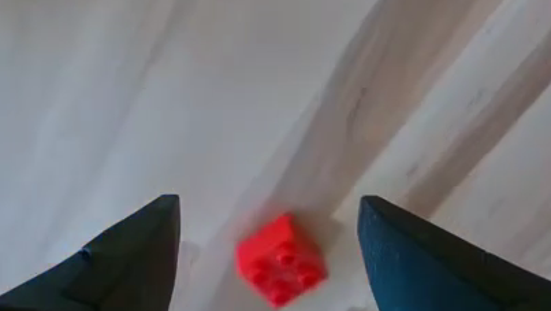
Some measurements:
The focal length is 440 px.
- viewer distance to the loose red block located at column 280, row 258: 0.203 metres.
- sensor-to-point column 356, row 206 distance: 0.219 metres.
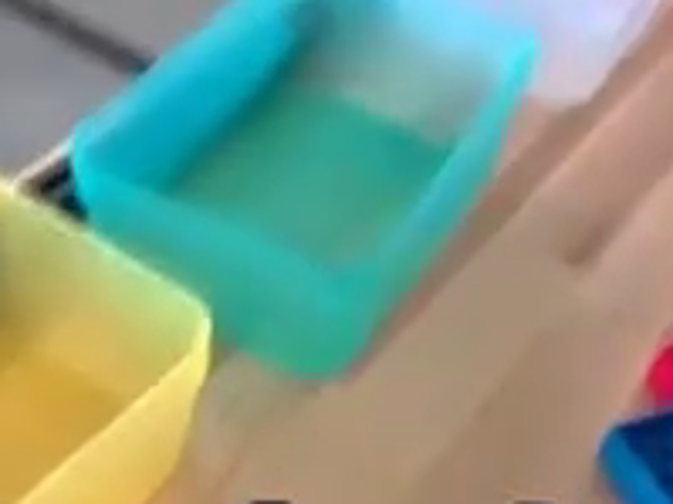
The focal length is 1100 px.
- viewer distance to point column 387, row 106: 0.541 metres.
- sensor-to-point column 586, row 356 distance: 0.440 metres.
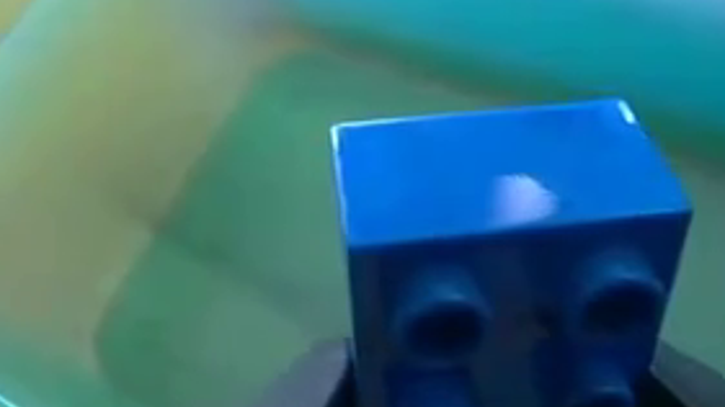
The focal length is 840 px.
- viewer distance to the teal bin located at column 212, row 225: 0.236 metres.
- sensor-to-blue block located at column 509, row 354 distance: 0.082 metres.
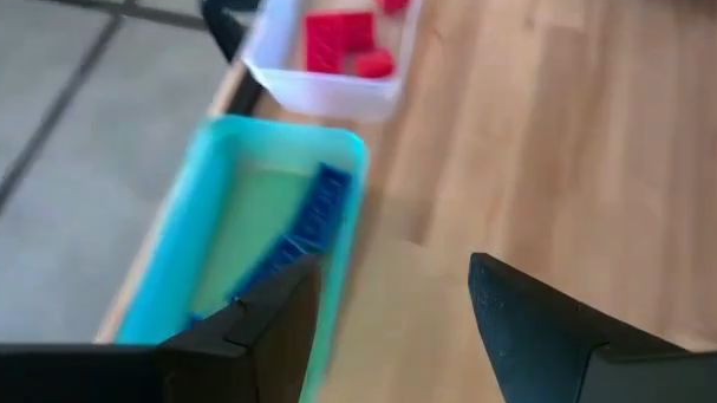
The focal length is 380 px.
- viewer distance to point column 410, row 283: 0.289 metres.
- sensor-to-teal bin located at column 258, row 214 distance: 0.322 metres.
